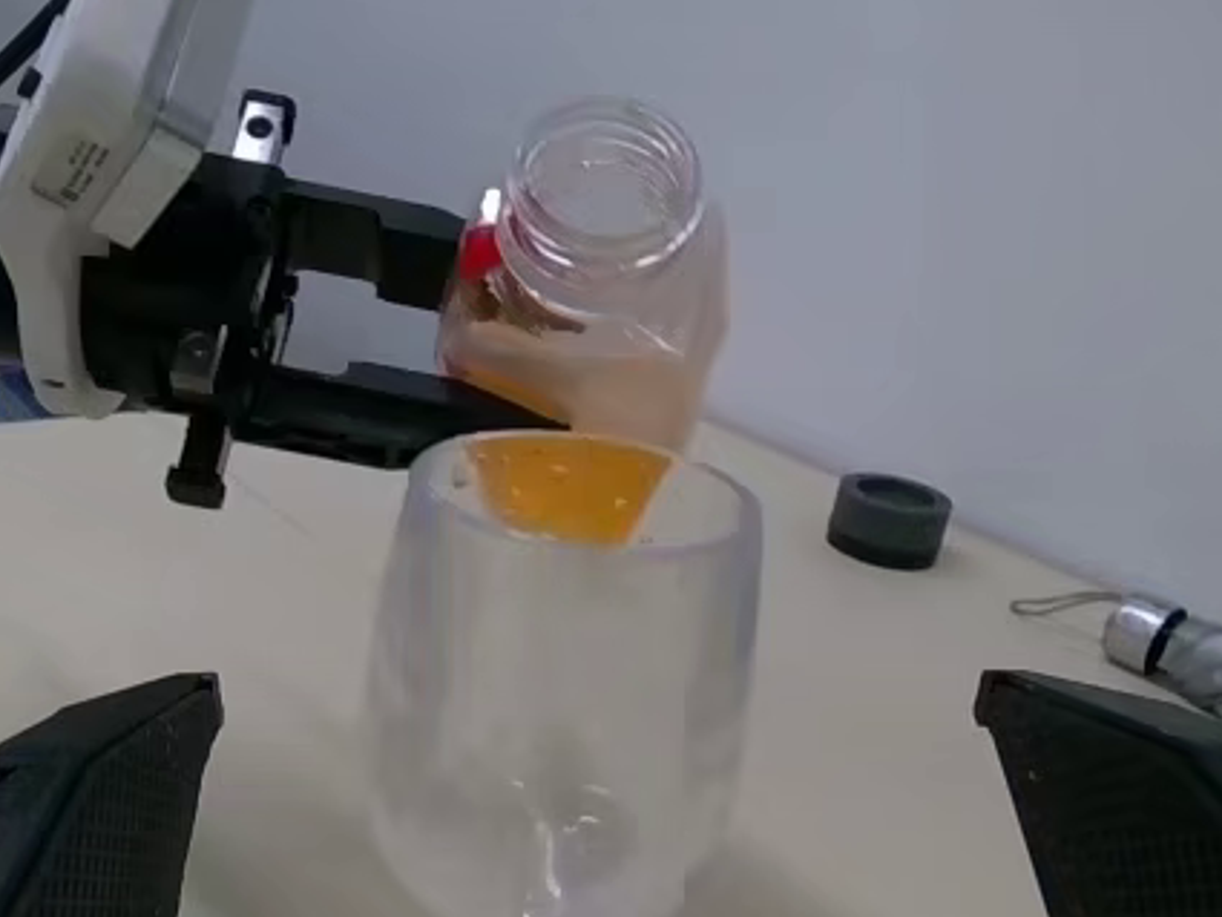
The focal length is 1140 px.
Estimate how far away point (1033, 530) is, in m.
0.693
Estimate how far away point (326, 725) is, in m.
0.427
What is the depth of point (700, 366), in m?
0.246
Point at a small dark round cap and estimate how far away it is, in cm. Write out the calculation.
Position in the image: (887, 521)
Edges: (833, 506), (941, 536)
Size in pixels = sqrt((941 - 833)^2 + (536 - 506)^2) = 112 px
Real size: about 6.2 cm
Distance = focal length * real size / size in pixels = 1140 * 6.2 / 112 = 63.1 cm
